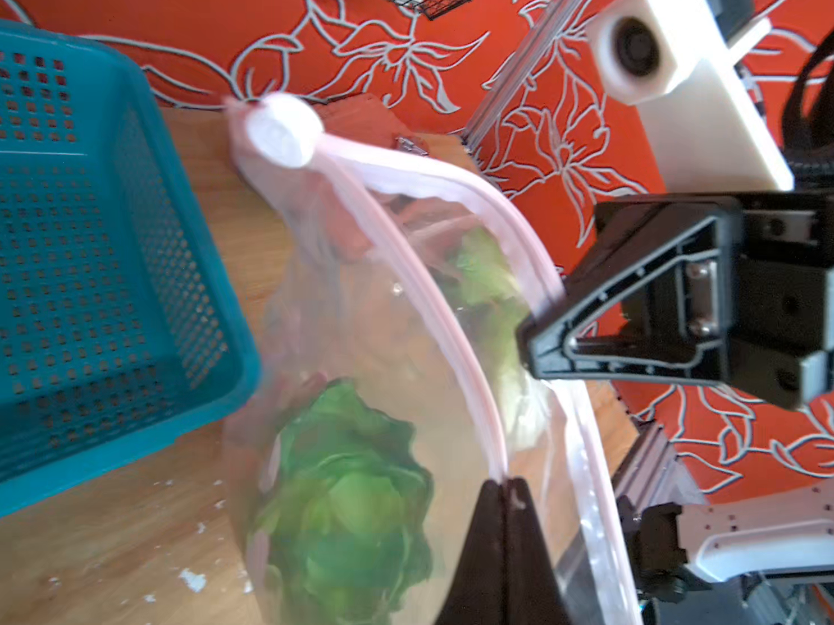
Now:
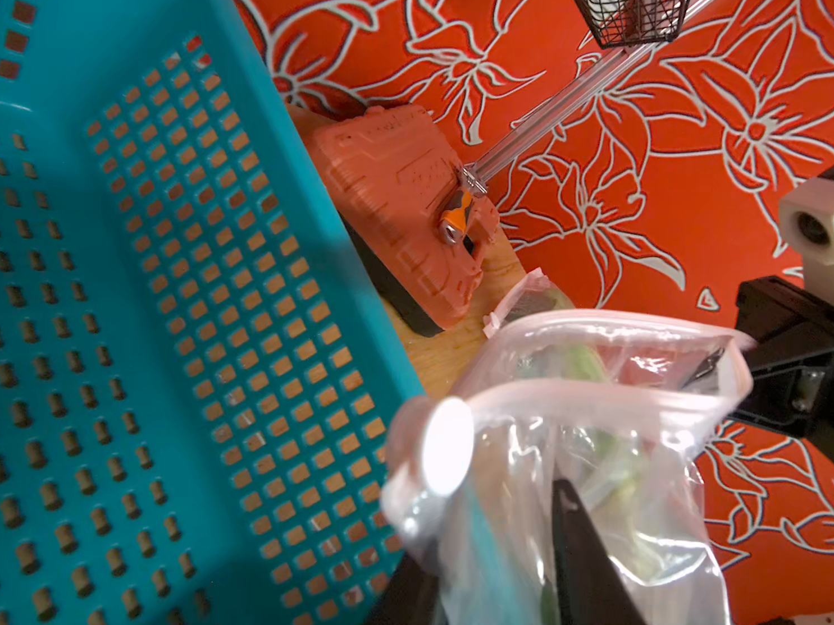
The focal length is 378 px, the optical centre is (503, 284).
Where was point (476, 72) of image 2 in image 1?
[412, 53]
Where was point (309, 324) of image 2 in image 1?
[178, 239]
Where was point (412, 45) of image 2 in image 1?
[338, 50]
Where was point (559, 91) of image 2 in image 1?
[519, 43]
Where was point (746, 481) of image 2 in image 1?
[731, 402]
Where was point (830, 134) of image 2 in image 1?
[790, 18]
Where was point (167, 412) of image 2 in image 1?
[143, 290]
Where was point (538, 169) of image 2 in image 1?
[518, 121]
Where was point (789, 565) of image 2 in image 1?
[783, 488]
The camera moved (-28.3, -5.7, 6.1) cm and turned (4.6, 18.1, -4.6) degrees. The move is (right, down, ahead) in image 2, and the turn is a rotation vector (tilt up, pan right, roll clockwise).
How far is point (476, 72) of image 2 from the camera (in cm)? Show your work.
Match in image 1: (412, 53)
Lens distortion: small, but non-square pixels can throw off triangulation
Depth by eye: about 52.9 cm
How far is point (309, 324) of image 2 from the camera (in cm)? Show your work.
Match in image 1: (178, 239)
Lens distortion: small
Corrected for the turn = (178, 239) rotated by (-4.6, -18.1, 4.6) degrees = (-107, 213)
Disparity in x = -107 - 309 = -416 px
Pixels from centre = -107 - 503 = -610 px
Depth = (focal length * move right - pixels from centre * move ahead) / disparity = (378 * (-28.3) - (-610) * 6.1) / (-416) = (-10697.4 - (-3721)) / (-416) = -6976.4 / (-416) = 16.8 cm
